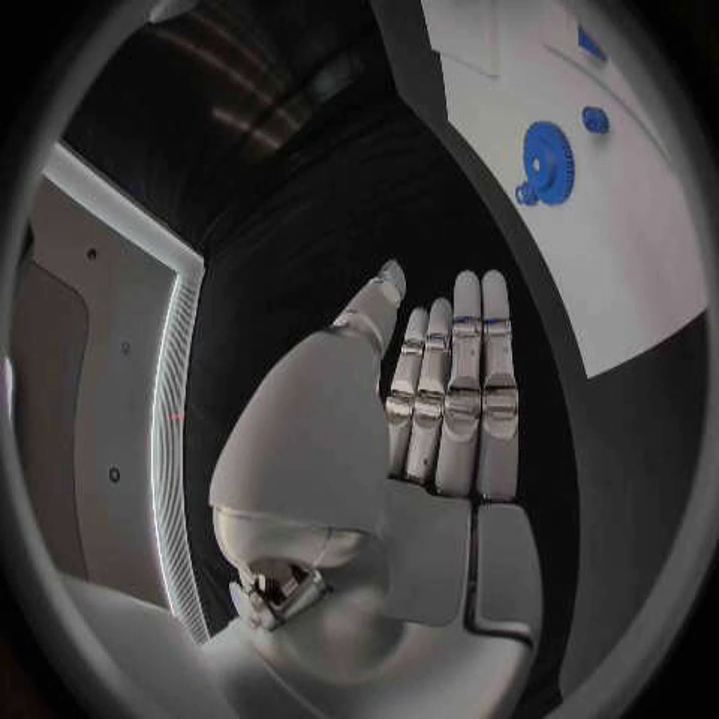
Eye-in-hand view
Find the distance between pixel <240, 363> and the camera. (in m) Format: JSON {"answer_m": 0.87}
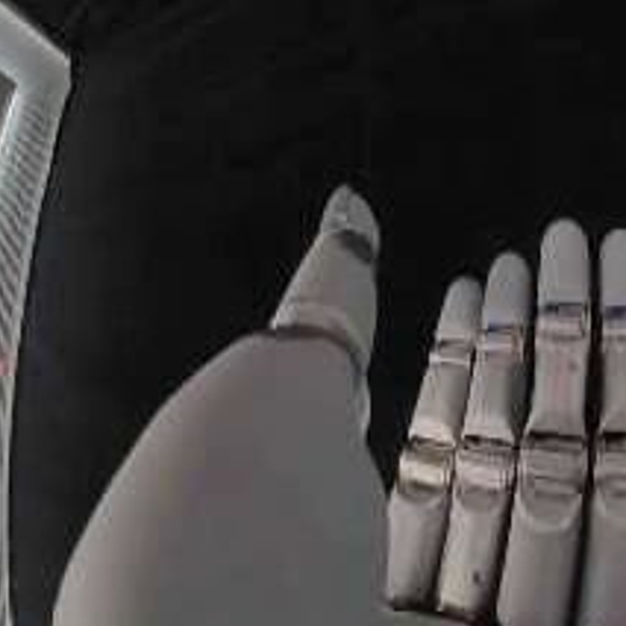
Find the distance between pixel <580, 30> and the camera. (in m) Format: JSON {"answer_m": 0.53}
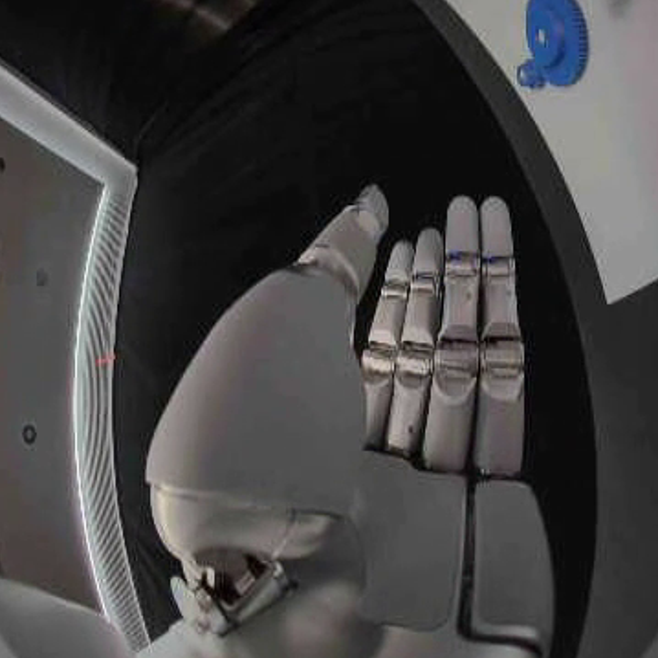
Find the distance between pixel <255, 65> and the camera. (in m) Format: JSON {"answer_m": 0.86}
